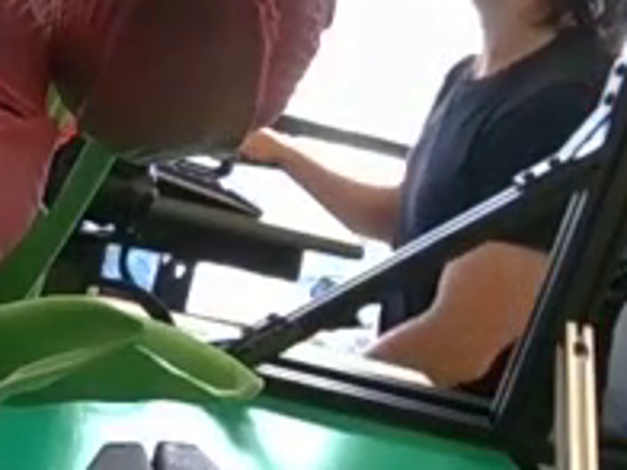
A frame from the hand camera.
Tell me the distance from the viewpoint to point <398, 330>.

Looks like 35.8 inches.

Tell me whether point <491, 263> is closer to the camera than point <398, 30>. Yes or no?

yes

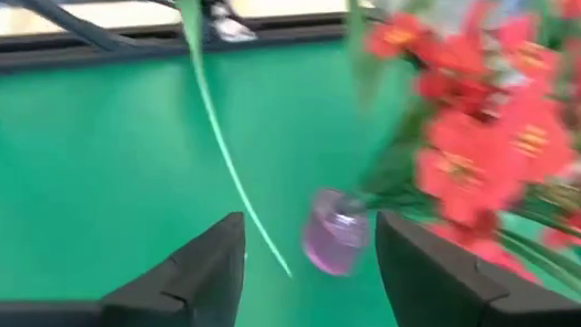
Tell me the distance from the viewpoint to point <152, 35>.

Looks like 23.5 inches.

Tell me whether point <357, 120> is closer to the camera than the pink ribbed vase at <334, 234>. Yes or no?

no

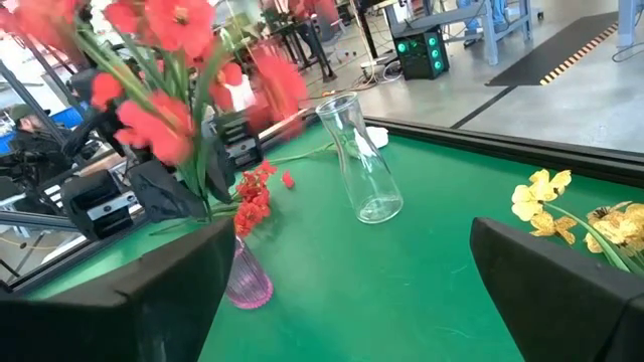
Tell me the distance from the viewpoint to the small red sprig at <255, 196>.

Looks like 19.0 inches.

Tell me whether point <546, 304> is closer to the camera than point <466, 21>. Yes or no?

yes

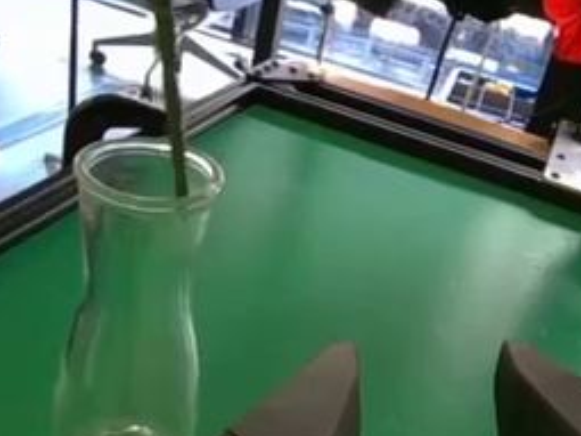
Tell me the distance from the viewpoint to point <42, 421>.

Looks like 13.1 inches.

Tell me whether point <30, 208> is closer to the camera than point <23, 112>. Yes or no?

yes

